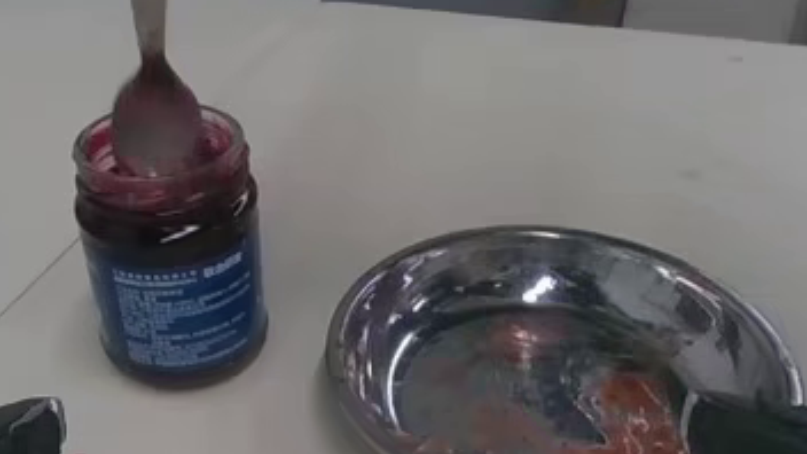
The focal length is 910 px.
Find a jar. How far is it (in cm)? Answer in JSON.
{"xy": [173, 253], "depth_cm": 27.4}
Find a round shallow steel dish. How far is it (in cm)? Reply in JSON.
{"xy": [482, 345], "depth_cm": 31.0}
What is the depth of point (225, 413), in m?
0.296
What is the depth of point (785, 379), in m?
0.267
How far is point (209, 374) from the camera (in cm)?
30.5
